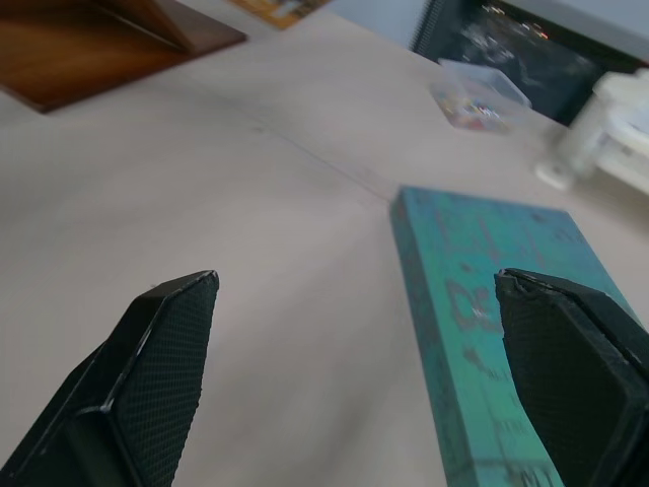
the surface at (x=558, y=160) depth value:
49 cm
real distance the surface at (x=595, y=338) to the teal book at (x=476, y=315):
20 cm
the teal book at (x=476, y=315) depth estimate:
25 cm
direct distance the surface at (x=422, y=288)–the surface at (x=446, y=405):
8 cm
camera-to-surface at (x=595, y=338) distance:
6 cm
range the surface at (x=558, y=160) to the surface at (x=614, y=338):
50 cm
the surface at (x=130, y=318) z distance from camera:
7 cm
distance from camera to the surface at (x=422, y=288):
27 cm
